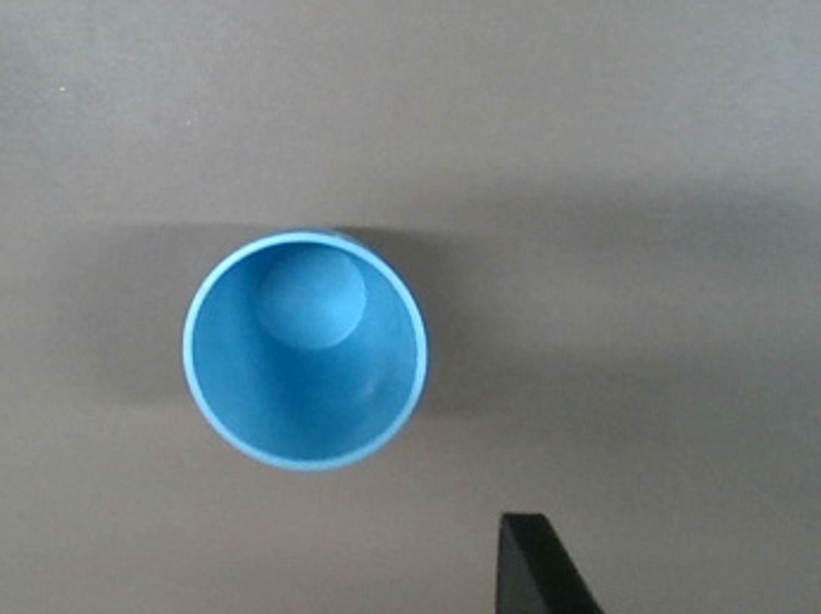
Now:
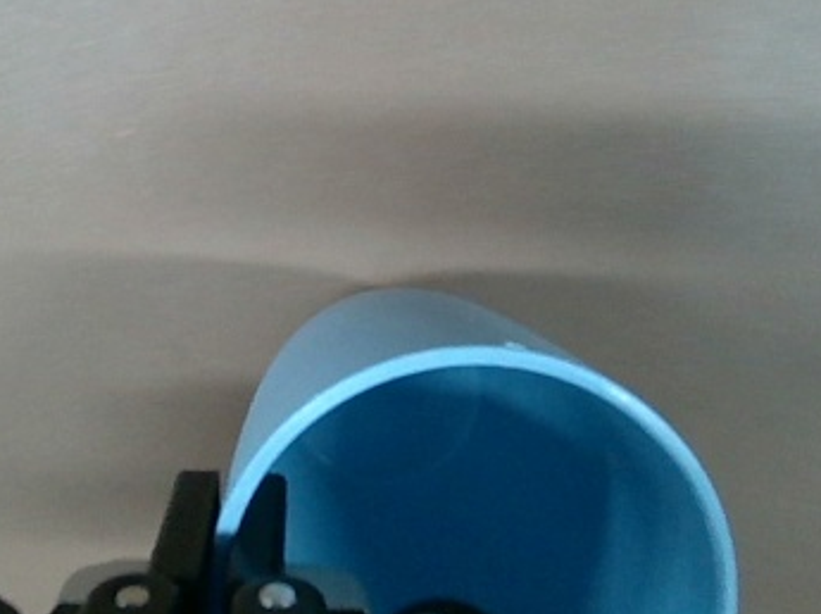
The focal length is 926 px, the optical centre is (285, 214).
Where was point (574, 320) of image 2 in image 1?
[466, 235]
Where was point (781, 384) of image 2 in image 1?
[600, 275]
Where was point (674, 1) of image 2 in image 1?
[518, 37]
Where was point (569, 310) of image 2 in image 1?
[463, 229]
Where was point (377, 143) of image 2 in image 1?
[340, 127]
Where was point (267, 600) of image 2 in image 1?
on the gripper
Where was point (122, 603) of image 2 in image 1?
on the gripper
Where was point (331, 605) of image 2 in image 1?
on the gripper
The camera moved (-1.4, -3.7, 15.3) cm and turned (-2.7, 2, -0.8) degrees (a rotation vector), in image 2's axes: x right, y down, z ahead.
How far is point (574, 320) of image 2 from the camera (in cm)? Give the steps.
In image 1: (466, 235)
Lens distortion: small
Corrected for the turn = (466, 235) rotated by (2.7, -2, 0.8) degrees = (433, 194)
Disparity in x = 433 − 574 = -141 px
Pixels from centre = 433 − 285 = 148 px
Depth = (focal length × move right − pixels from centre × move ahead) / disparity = (926 × (-1.4) − 148 × 15.3) / (-141) = (-1296.4 − 2264.4) / (-141) = -3560.8 / (-141) = 25.3 cm
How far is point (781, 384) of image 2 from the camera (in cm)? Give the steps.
In image 1: (600, 275)
Lens distortion: small
Corrected for the turn = (600, 275) rotated by (2.7, -2, 0.8) degrees = (563, 235)
Disparity in x = 563 − 781 = -218 px
Pixels from centre = 563 − 285 = 278 px
Depth = (focal length × move right − pixels from centre × move ahead) / disparity = (926 × (-1.4) − 278 × 15.3) / (-218) = (-1296.4 − 4253.4) / (-218) = -5549.8 / (-218) = 25.5 cm
